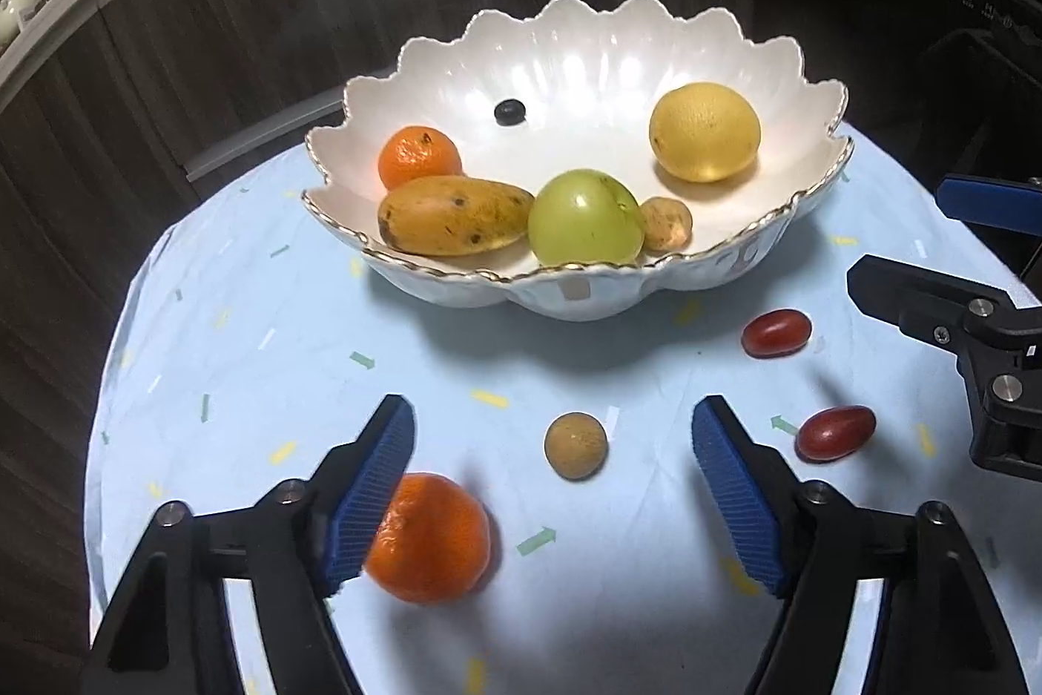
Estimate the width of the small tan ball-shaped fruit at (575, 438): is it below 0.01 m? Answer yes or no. no
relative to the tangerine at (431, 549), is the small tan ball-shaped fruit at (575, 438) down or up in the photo up
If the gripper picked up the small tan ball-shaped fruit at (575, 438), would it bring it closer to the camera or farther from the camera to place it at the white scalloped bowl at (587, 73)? farther
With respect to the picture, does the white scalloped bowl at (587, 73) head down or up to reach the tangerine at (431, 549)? down
